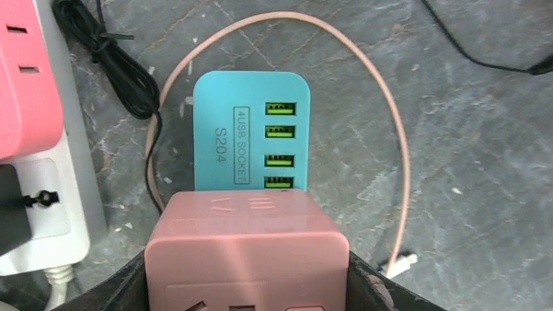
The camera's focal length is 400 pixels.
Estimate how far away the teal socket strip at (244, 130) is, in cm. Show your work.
Real size ≈ 4.8 cm
Endpoints: (193, 130), (309, 130)
Size in pixels = 309 − 193 = 116 px
Depth = focal length × real size / size in pixels = 400 × 4.8 / 116 = 16.6 cm
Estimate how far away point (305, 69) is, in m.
0.209
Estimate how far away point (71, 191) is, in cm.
17.4
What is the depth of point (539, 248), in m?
0.245
